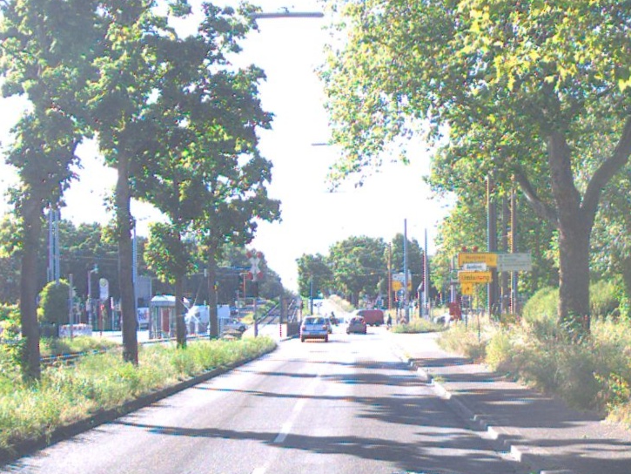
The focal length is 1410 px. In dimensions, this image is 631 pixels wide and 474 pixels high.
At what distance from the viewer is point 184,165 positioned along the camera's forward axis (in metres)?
42.1

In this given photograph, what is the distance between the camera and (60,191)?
23386 millimetres

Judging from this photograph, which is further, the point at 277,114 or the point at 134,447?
the point at 277,114

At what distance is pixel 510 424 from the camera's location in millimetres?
18334

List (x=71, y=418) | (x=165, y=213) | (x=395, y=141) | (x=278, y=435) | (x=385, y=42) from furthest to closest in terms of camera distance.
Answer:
(x=165, y=213)
(x=395, y=141)
(x=385, y=42)
(x=71, y=418)
(x=278, y=435)

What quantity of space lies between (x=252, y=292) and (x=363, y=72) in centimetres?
3486

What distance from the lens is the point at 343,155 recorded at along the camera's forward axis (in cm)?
3550

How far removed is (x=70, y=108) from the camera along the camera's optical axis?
21489 millimetres

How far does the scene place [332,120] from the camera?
3550 cm

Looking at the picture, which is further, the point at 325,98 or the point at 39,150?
the point at 325,98

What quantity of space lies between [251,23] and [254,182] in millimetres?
18414

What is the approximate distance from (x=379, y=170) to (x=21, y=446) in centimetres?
2073

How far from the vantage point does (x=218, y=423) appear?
20.0m

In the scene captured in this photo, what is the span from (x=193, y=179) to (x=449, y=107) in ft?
35.3

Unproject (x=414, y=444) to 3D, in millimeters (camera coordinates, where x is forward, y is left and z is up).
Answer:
(16268, -1160, -2308)

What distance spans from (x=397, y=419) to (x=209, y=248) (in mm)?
33359

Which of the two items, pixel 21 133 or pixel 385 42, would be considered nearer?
pixel 21 133

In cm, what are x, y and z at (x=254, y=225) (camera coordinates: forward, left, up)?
(5459, 235, 42)

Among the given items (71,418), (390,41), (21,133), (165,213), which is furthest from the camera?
(165,213)

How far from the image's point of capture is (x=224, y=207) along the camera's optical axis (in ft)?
168

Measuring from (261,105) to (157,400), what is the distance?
10584mm

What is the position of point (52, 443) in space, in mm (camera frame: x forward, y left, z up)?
(16732, 3098, -2335)

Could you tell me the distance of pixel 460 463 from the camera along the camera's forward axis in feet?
46.8
